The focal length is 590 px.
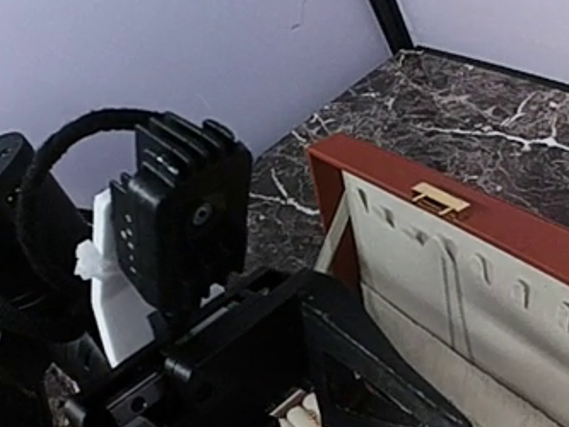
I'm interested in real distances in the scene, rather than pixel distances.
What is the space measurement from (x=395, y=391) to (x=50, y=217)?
146 millimetres

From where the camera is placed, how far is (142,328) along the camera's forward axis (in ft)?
0.710

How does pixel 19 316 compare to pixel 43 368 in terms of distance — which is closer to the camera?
pixel 19 316

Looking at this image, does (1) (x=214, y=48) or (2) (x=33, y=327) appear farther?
(1) (x=214, y=48)

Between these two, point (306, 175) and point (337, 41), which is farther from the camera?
point (337, 41)

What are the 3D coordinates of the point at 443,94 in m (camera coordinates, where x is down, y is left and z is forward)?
(-0.155, -0.209, 0.741)

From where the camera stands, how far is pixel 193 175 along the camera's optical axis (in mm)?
151

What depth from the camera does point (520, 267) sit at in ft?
0.832

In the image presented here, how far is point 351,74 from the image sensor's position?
929mm

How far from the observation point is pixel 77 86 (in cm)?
73.3

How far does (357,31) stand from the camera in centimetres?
90.3

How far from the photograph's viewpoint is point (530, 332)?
265 mm

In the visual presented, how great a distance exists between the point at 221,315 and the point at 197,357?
0.023 metres

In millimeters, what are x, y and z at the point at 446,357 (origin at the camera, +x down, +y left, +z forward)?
(89, -100, 345)

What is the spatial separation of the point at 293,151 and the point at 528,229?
1.915ft

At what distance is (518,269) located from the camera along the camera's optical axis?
10.06 inches

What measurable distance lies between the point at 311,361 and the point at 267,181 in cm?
56.3
